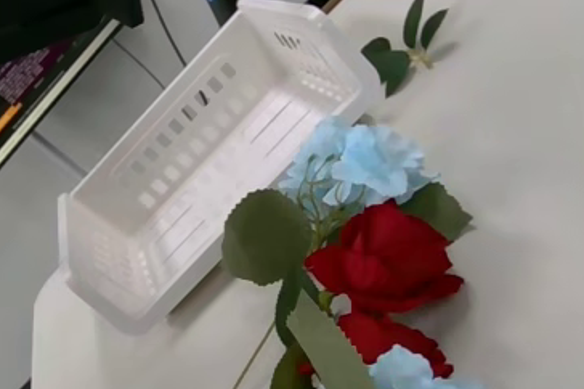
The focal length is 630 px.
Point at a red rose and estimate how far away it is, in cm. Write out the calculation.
Location: (384, 256)
Endpoints: (348, 223), (423, 305)
Span in pixels = √((423 - 348)² + (305 - 223)²) = 111 px
Real span ≈ 7.4 cm
Distance = focal length × real span / span in pixels = 630 × 7.4 / 111 = 42.0 cm
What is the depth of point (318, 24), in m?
0.59
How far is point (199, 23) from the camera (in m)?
2.26
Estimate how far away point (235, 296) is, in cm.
61.4
